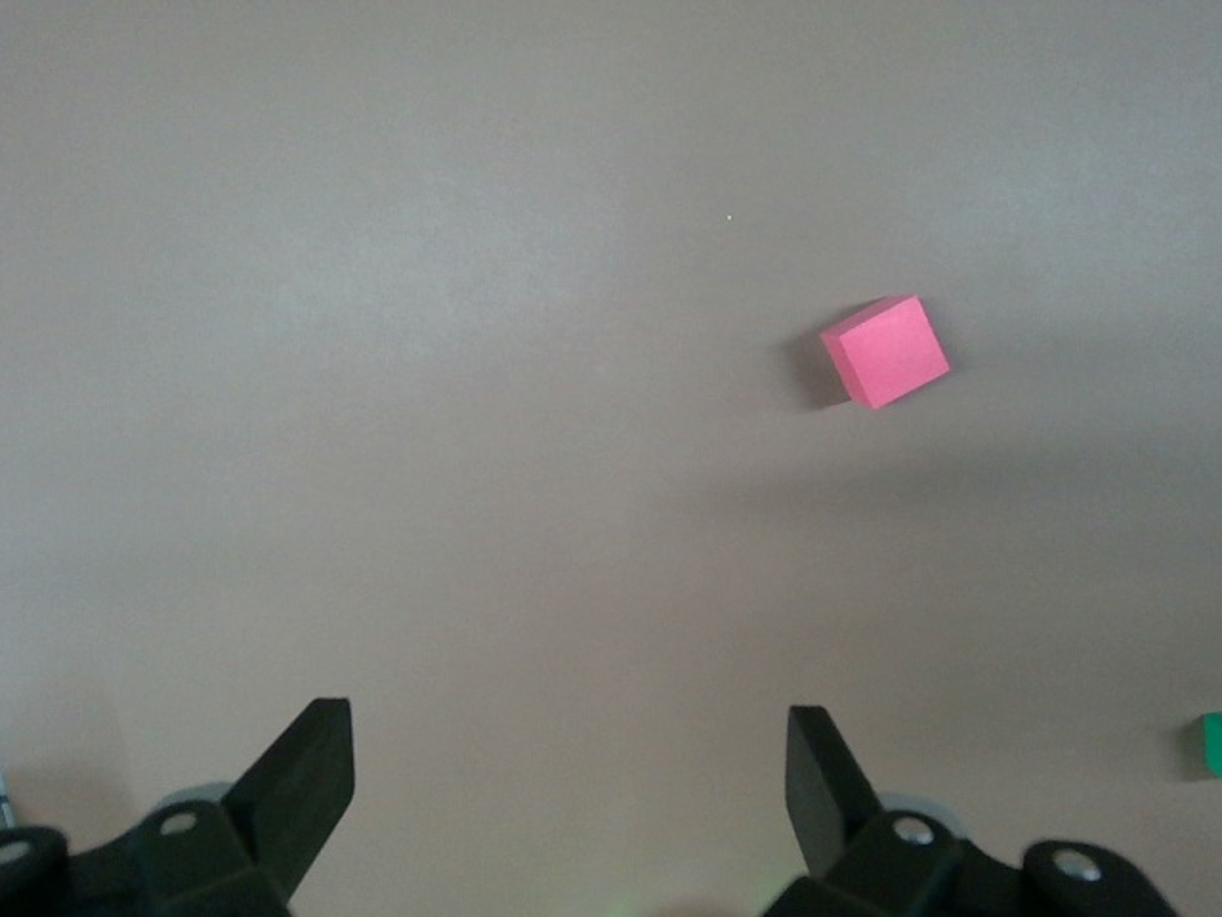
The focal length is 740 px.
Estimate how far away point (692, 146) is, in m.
0.55
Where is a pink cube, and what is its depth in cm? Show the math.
Position in the image: (884, 348)
Endpoints: (839, 374), (931, 328)
Size in the image = √((931 - 839)² + (374 - 328)²) = 103 px
Actual size ≈ 6.9 cm
Depth = focal length × actual size / size in the image = 740 × 6.9 / 103 = 49.6 cm
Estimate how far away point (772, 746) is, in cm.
64.9
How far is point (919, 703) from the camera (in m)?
0.63
